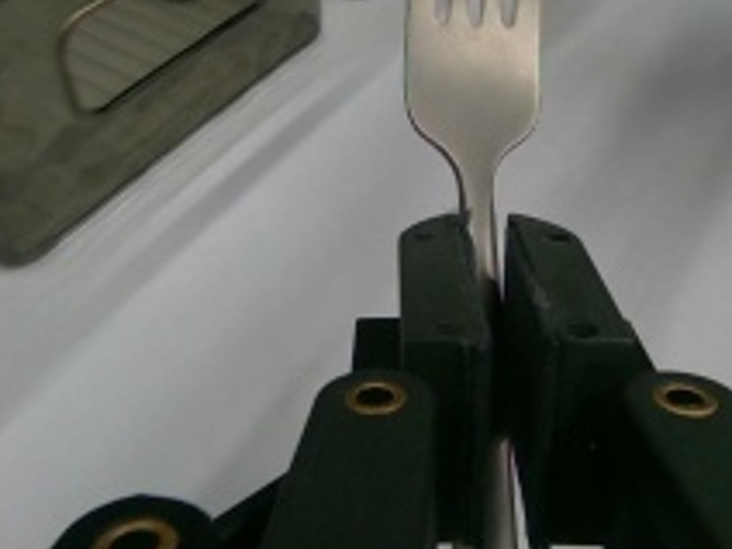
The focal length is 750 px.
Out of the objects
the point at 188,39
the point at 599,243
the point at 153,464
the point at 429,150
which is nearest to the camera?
the point at 153,464

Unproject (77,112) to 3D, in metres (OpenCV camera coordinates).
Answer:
(-0.077, -0.044, 0.206)

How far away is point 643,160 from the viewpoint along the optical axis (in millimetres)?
253

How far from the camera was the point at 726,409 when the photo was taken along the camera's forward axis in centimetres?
6.8

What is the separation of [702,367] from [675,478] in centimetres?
15.7

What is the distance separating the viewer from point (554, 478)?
0.080 metres

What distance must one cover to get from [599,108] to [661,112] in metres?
0.024

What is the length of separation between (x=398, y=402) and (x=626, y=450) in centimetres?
2.2

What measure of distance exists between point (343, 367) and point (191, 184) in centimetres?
8.3

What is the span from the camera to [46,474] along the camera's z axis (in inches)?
7.17

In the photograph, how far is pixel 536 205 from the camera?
0.239 meters

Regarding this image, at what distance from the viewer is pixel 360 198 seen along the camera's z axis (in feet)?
0.782

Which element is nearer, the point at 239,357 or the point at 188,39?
the point at 239,357

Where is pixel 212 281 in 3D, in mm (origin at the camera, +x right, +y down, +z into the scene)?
(-43, 2, 218)

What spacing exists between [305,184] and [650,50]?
0.157 metres

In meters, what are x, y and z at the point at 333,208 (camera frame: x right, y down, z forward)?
(-0.010, -0.021, 0.235)

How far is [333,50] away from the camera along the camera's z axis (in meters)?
0.287

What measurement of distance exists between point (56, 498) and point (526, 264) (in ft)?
0.442

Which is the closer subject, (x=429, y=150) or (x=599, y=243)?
(x=599, y=243)

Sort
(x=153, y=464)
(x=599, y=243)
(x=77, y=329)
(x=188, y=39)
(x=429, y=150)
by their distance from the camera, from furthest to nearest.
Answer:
(x=188, y=39) → (x=429, y=150) → (x=599, y=243) → (x=77, y=329) → (x=153, y=464)

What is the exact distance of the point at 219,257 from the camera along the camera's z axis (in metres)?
0.223

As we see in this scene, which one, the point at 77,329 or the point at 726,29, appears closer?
the point at 77,329

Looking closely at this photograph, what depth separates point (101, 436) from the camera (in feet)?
0.616
